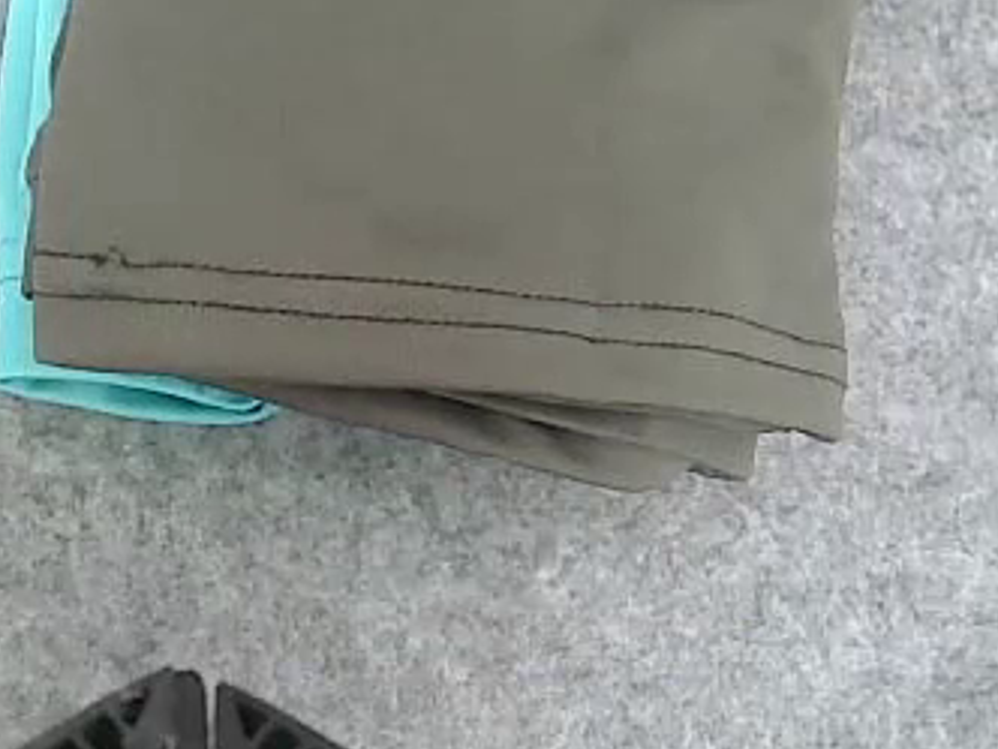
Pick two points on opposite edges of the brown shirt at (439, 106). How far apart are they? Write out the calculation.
Actual size ~ 16.0 cm
Opposite edges: (1, 73), (837, 137)
Size in pixels = sqrt((837 - 1)**2 + (137 - 73)**2) = 838 px
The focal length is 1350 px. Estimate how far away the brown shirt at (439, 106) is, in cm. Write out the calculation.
Depth = focal length * actual size / size in pixels = 1350 * 16.0 / 838 = 25.8 cm
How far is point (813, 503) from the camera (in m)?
0.300
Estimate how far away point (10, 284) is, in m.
0.249
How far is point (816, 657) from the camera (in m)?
0.298
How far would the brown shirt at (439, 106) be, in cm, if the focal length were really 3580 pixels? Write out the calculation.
Depth = focal length * actual size / size in pixels = 3580 * 16.0 / 838 = 68.4 cm
